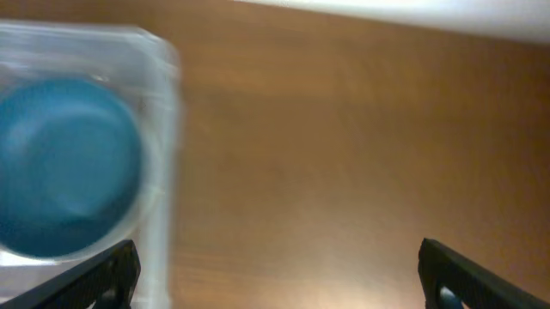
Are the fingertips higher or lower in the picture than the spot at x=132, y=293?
In the picture, the fingertips appear higher than the spot at x=132, y=293.

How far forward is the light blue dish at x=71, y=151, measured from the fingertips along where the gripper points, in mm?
250 millimeters ahead.

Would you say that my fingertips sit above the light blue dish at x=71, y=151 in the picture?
No.

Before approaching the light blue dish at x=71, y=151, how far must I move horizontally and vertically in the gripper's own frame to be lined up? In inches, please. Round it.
It's 10 inches to the left and 3 inches down in the gripper's frame.

